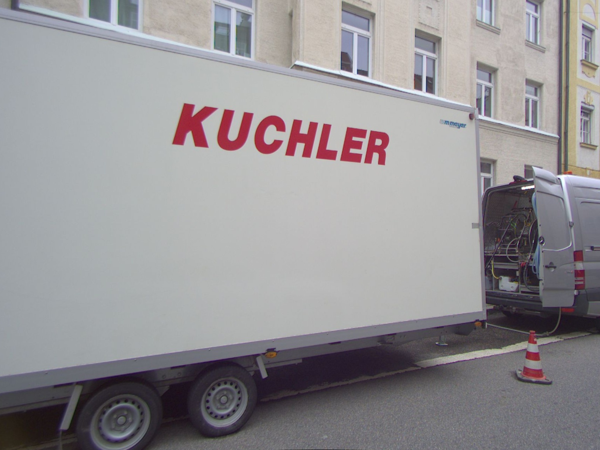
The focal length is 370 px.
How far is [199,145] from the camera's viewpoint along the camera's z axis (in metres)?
2.86

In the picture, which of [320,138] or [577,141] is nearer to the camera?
[320,138]

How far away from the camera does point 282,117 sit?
124 inches

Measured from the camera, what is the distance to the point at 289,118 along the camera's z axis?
3.16 metres

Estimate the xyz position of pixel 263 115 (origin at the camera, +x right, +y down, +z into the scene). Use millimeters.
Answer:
(-299, -867, 3080)

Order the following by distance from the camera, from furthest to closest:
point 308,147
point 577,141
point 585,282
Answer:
point 577,141
point 585,282
point 308,147

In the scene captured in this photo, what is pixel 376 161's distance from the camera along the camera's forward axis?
11.5 ft

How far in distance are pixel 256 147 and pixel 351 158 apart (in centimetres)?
91

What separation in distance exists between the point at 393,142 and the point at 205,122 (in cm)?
179

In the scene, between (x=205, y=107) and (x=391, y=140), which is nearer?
(x=205, y=107)

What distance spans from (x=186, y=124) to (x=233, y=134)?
36 cm

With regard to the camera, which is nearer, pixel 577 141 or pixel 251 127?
pixel 251 127

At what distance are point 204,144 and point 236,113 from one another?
0.37m

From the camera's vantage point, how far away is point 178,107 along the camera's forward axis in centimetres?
281

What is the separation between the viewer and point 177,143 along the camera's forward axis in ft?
9.13

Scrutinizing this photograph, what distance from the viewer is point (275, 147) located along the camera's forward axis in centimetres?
310

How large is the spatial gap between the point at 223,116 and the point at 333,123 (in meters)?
0.99

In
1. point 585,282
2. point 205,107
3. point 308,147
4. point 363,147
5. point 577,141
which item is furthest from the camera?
point 577,141

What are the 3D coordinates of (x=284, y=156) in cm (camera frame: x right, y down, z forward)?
(-13, -55, 314)

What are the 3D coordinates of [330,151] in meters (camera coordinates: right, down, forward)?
(0.28, -0.64, 3.33)

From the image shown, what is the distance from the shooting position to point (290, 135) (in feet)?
10.4

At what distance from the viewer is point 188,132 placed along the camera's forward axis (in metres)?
2.84

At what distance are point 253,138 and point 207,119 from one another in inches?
14.6
